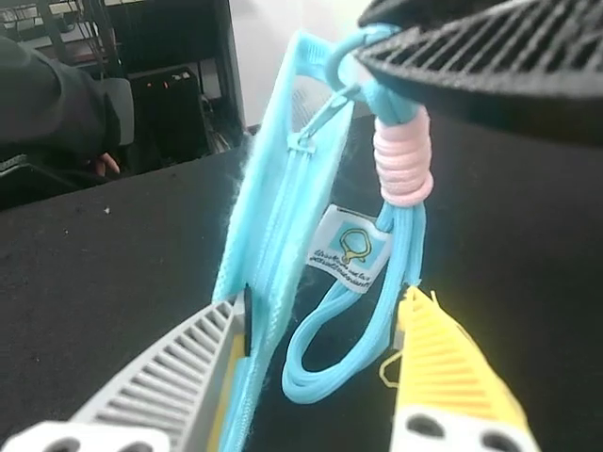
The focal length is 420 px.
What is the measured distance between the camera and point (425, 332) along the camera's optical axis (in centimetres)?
10.7

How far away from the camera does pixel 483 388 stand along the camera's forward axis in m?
0.09

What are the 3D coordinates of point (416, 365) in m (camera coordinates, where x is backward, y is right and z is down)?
(-0.097, 0.026, 0.031)

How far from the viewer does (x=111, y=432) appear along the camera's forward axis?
0.07 metres

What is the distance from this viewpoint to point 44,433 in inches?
2.77

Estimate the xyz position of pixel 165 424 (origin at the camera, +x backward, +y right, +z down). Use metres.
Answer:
(-0.079, -0.025, 0.036)

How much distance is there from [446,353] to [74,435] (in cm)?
7.7

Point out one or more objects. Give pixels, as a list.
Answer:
- pouch [274,217]

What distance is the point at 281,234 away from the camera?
5.75 inches

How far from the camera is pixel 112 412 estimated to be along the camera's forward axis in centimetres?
7.8

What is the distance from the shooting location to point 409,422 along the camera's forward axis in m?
0.08

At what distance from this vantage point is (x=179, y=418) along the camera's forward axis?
8.1cm
